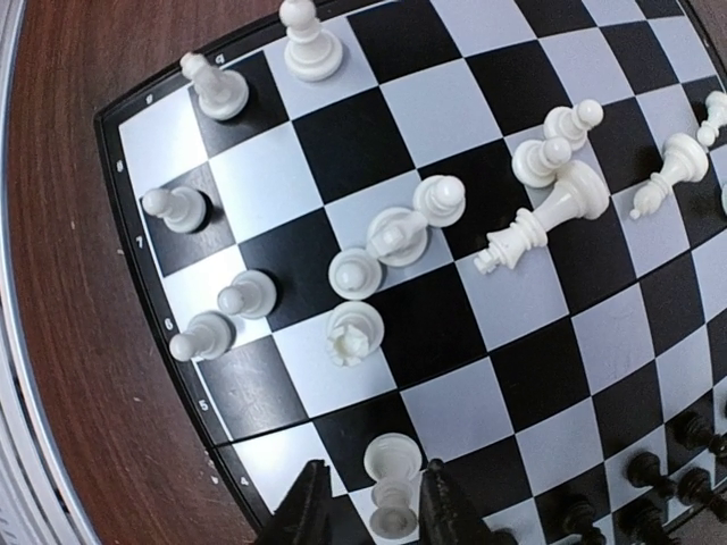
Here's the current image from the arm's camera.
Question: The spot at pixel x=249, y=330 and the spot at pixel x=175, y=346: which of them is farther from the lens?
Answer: the spot at pixel x=249, y=330

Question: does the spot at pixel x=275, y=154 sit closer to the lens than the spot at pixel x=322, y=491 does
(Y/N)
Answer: N

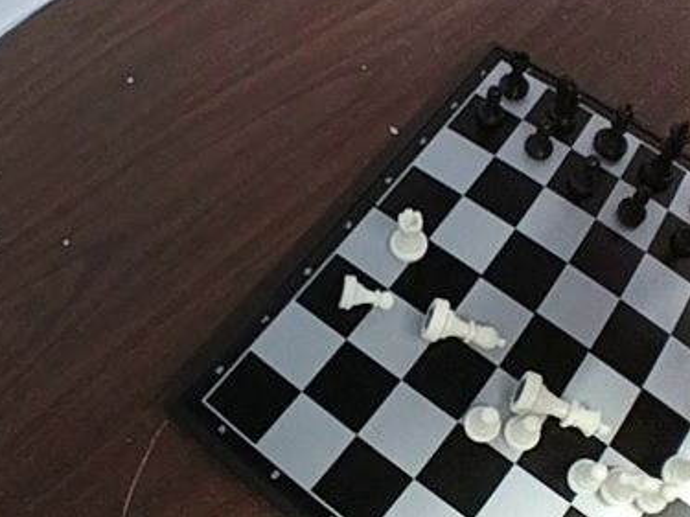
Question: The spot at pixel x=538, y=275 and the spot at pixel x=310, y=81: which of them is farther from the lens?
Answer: the spot at pixel x=310, y=81

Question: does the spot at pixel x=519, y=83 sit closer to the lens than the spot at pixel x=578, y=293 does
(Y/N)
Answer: N

